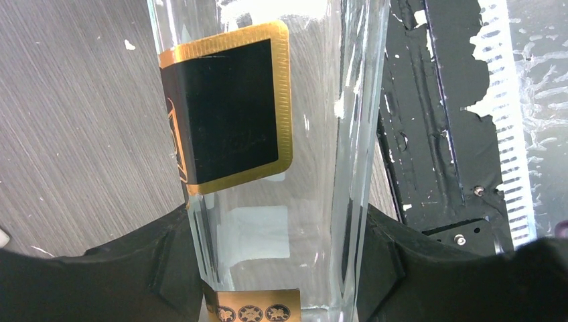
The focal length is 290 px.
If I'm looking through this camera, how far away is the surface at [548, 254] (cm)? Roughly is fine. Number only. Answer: 4
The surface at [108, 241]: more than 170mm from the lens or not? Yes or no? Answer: Yes.
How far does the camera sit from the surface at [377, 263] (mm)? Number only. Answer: 90
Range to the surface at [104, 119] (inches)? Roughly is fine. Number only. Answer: 11
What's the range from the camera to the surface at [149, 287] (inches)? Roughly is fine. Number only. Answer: 3
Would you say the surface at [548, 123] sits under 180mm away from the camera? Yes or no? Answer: No.
